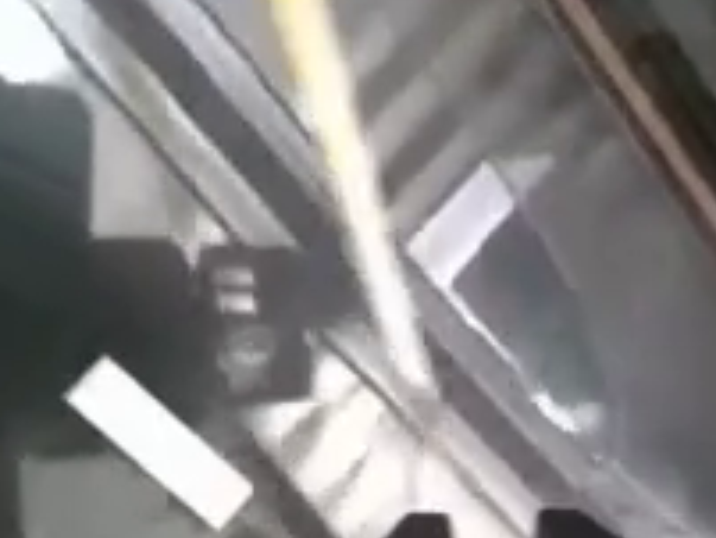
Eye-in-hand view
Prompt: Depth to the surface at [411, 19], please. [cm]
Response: 19.0

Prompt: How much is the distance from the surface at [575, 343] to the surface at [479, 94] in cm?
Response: 4.7

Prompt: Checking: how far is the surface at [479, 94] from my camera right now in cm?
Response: 19.5

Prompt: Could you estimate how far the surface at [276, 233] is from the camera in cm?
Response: 18.4

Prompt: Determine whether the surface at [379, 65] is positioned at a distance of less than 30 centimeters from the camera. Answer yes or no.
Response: yes

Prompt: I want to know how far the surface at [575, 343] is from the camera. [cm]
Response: 20.4

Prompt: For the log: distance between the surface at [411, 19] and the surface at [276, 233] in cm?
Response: 4.1

